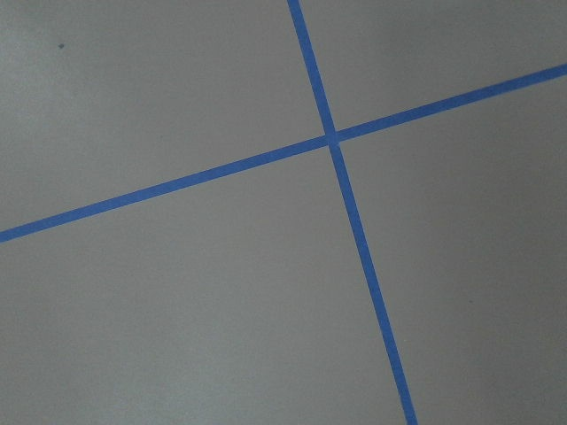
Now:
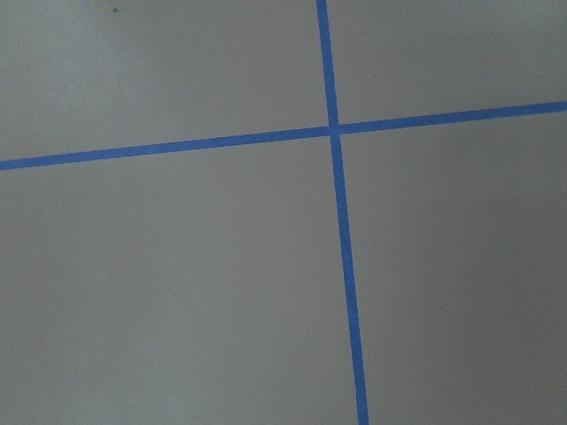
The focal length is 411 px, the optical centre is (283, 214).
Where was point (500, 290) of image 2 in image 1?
[529, 272]
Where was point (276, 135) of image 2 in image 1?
[271, 155]
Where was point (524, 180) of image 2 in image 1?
[538, 155]
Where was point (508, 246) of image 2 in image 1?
[531, 226]
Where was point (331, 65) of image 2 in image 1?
[316, 67]
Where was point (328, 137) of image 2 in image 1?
[326, 147]
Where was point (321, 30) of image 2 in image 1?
[297, 28]
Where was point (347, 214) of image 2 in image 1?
[361, 225]
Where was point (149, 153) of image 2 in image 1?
[138, 200]
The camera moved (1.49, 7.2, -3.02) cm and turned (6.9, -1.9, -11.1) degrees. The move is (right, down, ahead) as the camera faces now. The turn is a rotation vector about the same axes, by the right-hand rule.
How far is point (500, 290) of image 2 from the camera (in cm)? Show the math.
In image 1: (529, 272)
Lens distortion: small
With the camera's turn undone = (529, 272) rotated by (-6.9, 1.9, 11.1) degrees = (535, 376)
Shift in y = 376 − 290 = 86 px
Pixels from centre = 376 − 214 = 162 px
Depth = (focal length × move down − pixels from centre × move ahead) / shift = (411 × 7.2 − 162 × (-3.02)) / 86 = (2959.2 − (-489.24)) / 86 = 3448.44 / 86 = 40.1 cm
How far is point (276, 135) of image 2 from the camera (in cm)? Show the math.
In image 1: (271, 155)
Lens distortion: small
With the camera's turn undone = (271, 155) rotated by (-6.9, 1.9, 11.1) degrees = (291, 205)
Shift in y = 205 − 135 = 70 px
Pixels from centre = 205 − 214 = -9 px
Depth = (focal length × move down − pixels from centre × move ahead) / shift = (411 × 7.2 − (-9) × (-3.02)) / 70 = (2959.2 − 27.18) / 70 = 2932.02 / 70 = 41.9 cm
